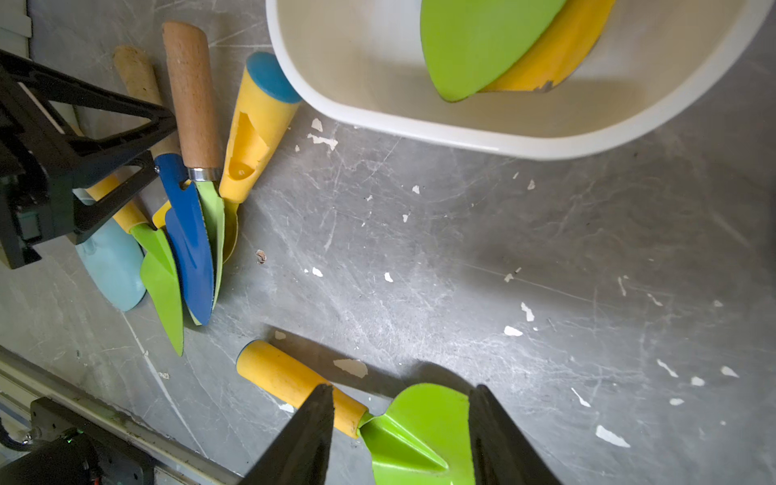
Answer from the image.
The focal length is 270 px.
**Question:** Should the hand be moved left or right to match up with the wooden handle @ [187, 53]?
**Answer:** Left!

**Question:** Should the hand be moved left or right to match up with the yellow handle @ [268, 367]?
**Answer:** Left!

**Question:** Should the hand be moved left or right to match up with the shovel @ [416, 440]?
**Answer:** Right!

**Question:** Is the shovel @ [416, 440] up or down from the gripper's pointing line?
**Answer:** It's down.

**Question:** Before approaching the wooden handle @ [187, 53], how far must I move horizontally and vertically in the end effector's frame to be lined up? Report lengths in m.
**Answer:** Shift 0.128 m left and 0.111 m up.

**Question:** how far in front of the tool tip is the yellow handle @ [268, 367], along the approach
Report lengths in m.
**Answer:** Around 0.068 m forward.

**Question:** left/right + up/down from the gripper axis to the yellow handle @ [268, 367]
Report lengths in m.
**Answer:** You'd move 0.086 m left and 0.066 m down.

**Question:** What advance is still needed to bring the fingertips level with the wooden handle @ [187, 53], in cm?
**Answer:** Something like 13.6 cm.

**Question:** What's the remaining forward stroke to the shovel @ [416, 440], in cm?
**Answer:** 3.1 cm.

